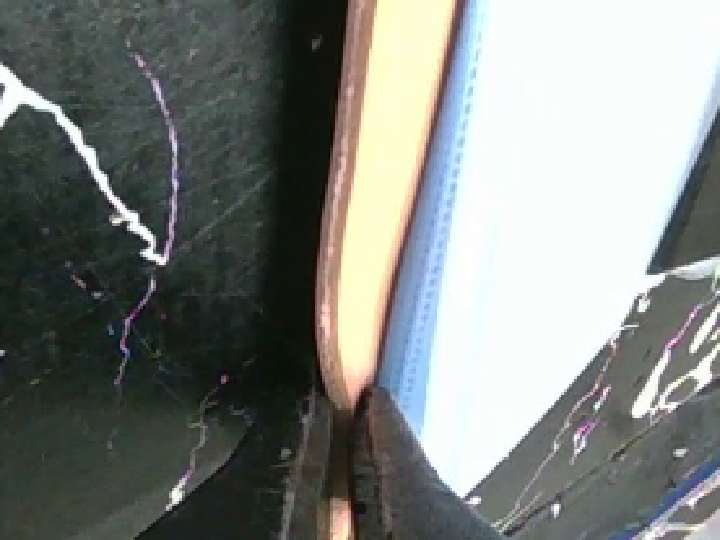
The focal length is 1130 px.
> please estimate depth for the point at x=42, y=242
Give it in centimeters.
About 10cm.
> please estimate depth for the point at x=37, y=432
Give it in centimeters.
About 12cm.
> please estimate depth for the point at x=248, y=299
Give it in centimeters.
About 13cm.
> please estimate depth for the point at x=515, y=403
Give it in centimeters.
About 17cm.
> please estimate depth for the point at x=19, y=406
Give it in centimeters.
About 11cm.
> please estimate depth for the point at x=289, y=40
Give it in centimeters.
About 10cm.
